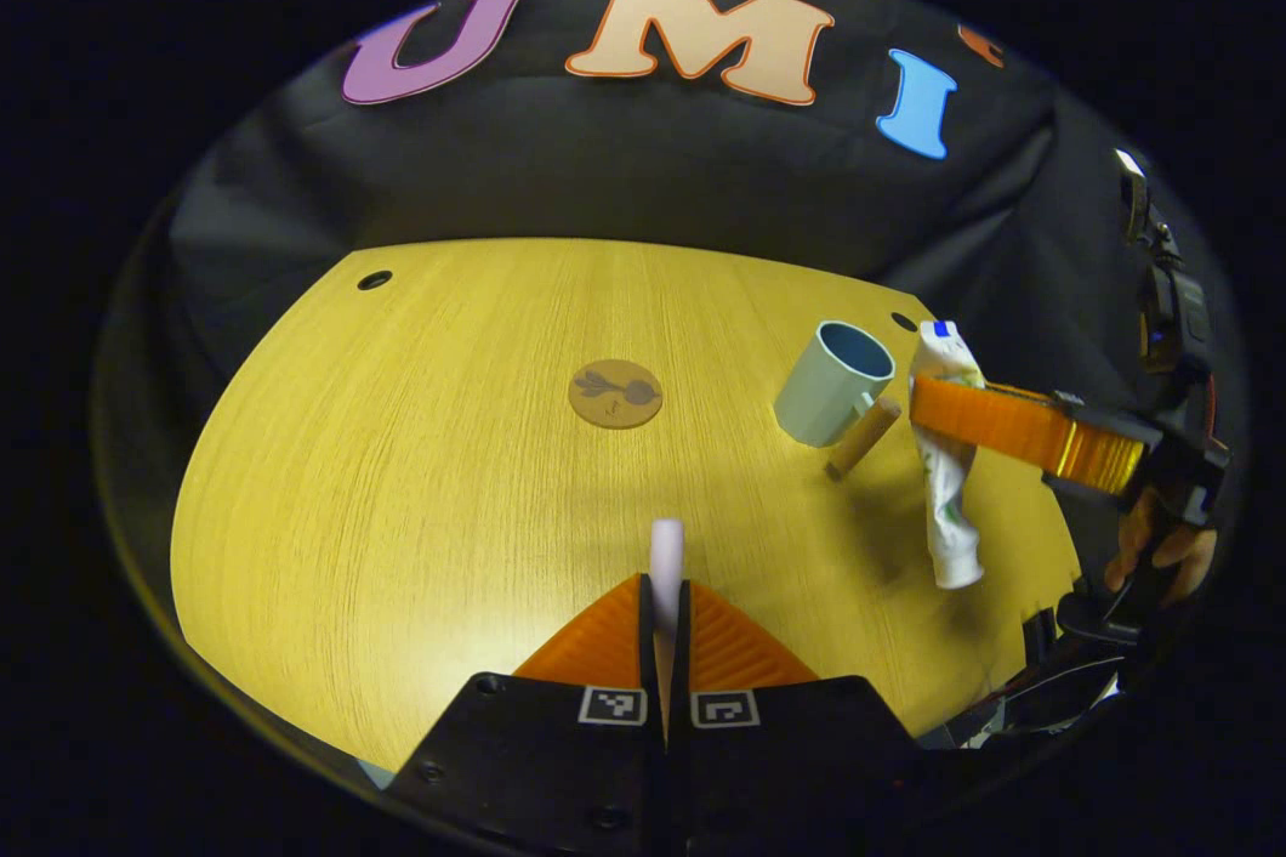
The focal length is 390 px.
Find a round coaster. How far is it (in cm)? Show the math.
Location: (615, 393)
Edges: (569, 394), (663, 394)
Apparent span = 663 - 569 = 94 px
True span ≈ 8.3 cm
Depth = focal length * true span / apparent span = 390 * 8.3 / 94 = 34.4 cm
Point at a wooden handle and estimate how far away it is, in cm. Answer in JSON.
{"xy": [861, 437], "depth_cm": 27.2}
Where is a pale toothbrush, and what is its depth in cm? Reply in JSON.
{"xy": [666, 551], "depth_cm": 14.2}
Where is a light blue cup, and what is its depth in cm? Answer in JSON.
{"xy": [831, 381], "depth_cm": 28.6}
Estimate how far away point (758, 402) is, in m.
0.370
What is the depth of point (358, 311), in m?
0.342
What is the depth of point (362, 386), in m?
0.281
